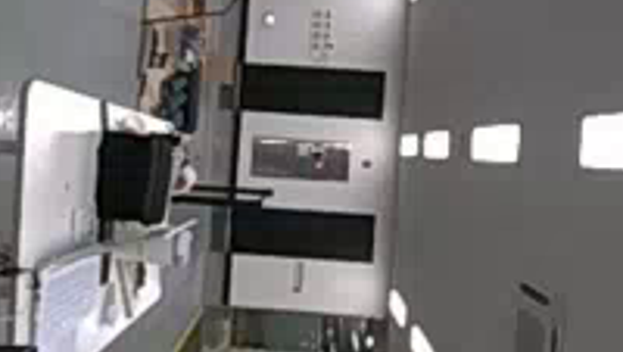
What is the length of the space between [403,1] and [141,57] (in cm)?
497.3

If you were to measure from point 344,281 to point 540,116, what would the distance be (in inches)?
199.63

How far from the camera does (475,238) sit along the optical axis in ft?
18.20

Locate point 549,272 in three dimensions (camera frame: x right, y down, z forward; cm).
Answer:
(138.5, 56.1, 399.8)

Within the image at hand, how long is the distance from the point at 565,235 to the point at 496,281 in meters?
1.22

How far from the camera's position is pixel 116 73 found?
4032mm

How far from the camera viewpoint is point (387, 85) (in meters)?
8.74

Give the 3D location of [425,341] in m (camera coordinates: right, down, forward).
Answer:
(1.167, 1.705, 7.080)

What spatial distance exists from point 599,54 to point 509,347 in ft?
6.82

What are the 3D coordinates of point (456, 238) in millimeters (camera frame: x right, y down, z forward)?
(1293, 556, 6131)

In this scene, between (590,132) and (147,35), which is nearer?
(590,132)

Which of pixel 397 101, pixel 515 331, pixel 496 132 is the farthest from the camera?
pixel 397 101

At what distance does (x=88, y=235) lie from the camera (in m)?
1.48

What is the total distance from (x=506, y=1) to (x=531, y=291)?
219.3cm

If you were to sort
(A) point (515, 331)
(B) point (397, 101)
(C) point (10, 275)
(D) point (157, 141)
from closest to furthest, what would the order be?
1. (C) point (10, 275)
2. (D) point (157, 141)
3. (A) point (515, 331)
4. (B) point (397, 101)

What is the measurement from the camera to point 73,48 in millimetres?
3351

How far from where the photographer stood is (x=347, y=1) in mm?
8646

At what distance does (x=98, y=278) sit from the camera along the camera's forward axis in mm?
1548

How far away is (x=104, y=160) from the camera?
1.52 meters

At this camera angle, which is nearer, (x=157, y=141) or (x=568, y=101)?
(x=157, y=141)

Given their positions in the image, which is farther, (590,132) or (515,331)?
(515,331)

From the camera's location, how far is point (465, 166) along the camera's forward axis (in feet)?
19.49

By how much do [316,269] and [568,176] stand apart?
17.721 ft
